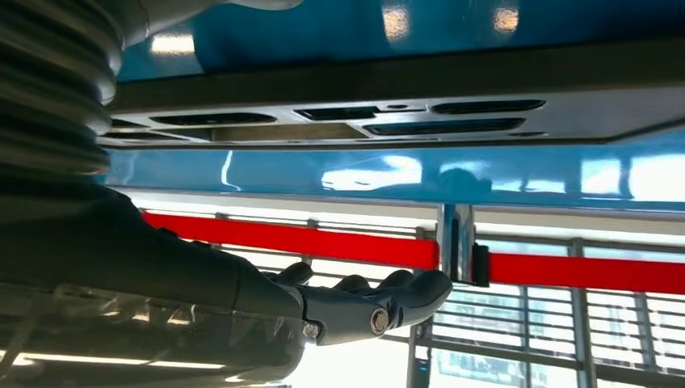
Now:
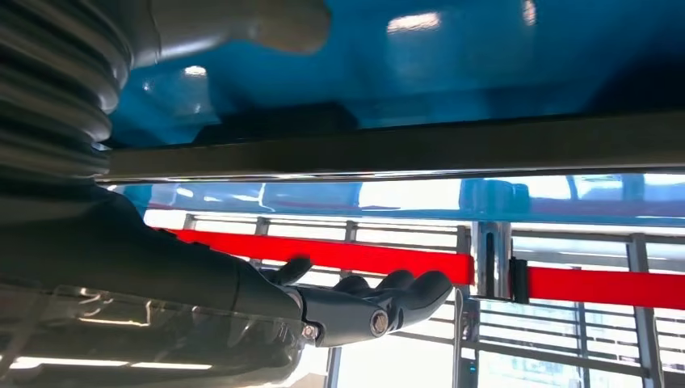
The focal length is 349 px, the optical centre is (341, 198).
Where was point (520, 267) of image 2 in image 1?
[482, 252]
